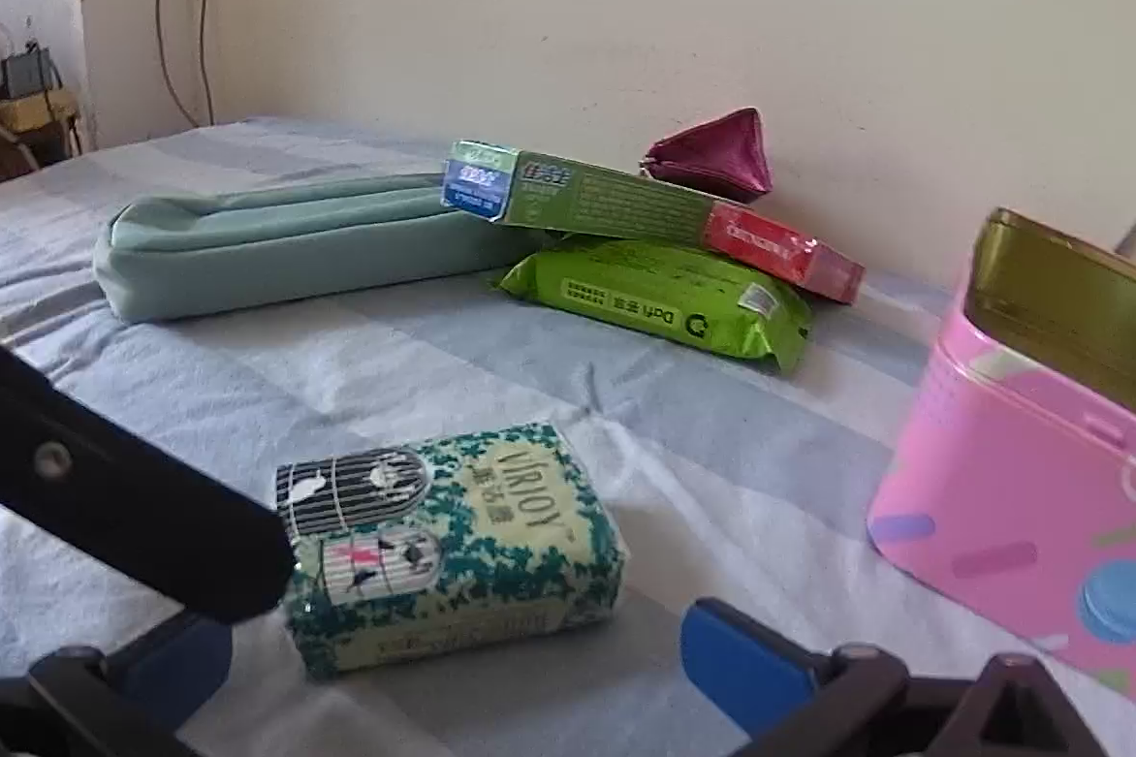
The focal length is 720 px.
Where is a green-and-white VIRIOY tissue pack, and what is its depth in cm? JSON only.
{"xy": [428, 549], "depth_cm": 16.5}
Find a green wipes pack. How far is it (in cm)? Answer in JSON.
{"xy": [698, 299], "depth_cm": 29.9}
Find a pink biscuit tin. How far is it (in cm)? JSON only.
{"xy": [1048, 491], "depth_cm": 13.3}
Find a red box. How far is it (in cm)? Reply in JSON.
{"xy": [827, 277], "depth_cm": 33.1}
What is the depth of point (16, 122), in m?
0.646
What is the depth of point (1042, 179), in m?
0.319
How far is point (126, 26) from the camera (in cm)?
69.8
